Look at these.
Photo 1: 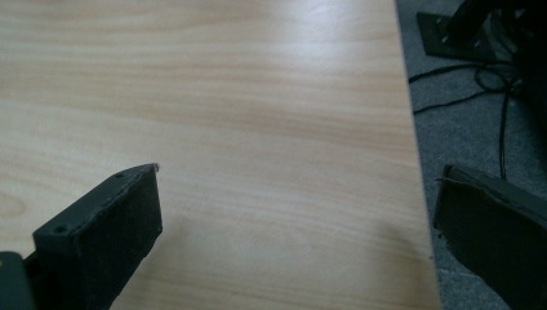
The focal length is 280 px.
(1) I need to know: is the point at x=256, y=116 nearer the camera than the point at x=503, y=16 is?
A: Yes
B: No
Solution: A
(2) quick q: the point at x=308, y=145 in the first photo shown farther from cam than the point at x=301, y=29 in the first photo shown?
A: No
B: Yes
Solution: A
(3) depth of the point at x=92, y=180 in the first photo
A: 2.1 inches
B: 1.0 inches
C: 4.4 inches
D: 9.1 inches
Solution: C
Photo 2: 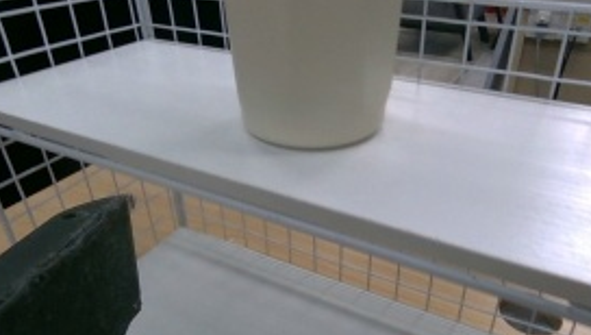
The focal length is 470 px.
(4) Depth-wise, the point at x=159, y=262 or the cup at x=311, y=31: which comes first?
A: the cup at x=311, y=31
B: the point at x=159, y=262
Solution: A
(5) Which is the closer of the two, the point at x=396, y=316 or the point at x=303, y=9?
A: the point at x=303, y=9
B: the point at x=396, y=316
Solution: A
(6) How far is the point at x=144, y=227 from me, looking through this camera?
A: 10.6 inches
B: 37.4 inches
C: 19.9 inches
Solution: C
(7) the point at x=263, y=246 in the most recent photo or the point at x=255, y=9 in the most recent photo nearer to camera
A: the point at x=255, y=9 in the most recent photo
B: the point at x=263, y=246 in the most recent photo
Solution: A
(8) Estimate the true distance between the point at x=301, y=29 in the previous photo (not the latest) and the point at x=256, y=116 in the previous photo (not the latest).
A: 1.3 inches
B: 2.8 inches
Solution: B
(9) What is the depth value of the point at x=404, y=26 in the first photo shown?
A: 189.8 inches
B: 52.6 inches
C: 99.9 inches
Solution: B
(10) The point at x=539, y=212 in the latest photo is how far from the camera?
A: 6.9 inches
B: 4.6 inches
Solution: A
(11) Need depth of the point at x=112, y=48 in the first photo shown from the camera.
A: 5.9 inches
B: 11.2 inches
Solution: A
